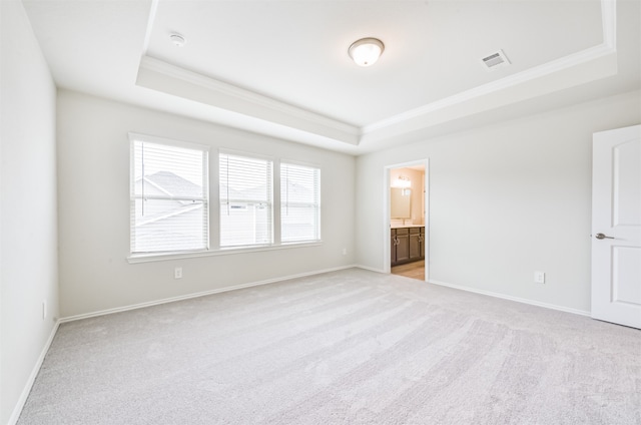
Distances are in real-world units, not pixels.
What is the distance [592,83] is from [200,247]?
4.74m

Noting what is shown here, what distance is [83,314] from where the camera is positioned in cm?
290

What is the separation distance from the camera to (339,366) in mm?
2006

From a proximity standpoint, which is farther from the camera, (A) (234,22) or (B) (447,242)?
(B) (447,242)

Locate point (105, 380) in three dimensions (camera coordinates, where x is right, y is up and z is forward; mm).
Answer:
(-1461, -1141, 1834)

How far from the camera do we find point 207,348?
229 centimetres

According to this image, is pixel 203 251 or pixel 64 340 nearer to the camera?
pixel 64 340

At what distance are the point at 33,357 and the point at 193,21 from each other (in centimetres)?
274

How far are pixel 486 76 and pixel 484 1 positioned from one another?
4.01 feet

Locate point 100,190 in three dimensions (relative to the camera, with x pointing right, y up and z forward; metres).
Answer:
(-2.45, 0.24, 3.01)

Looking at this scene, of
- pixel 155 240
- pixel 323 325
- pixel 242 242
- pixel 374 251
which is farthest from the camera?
pixel 374 251

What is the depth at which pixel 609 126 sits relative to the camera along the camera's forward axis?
2.88 metres

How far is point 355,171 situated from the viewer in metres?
5.77

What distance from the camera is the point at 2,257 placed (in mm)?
1401

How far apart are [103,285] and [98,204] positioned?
896 mm

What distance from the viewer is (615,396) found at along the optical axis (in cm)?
167

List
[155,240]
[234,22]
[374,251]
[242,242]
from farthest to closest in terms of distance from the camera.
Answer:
1. [374,251]
2. [242,242]
3. [155,240]
4. [234,22]

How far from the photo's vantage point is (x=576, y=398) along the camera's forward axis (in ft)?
5.42

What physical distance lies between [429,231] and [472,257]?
2.47 ft

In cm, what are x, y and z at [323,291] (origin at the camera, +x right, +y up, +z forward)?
(4, -114, 392)

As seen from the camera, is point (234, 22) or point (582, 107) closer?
point (234, 22)

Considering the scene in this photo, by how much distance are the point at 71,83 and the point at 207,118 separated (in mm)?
1336

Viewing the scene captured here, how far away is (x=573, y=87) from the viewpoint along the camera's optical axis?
2.68 metres
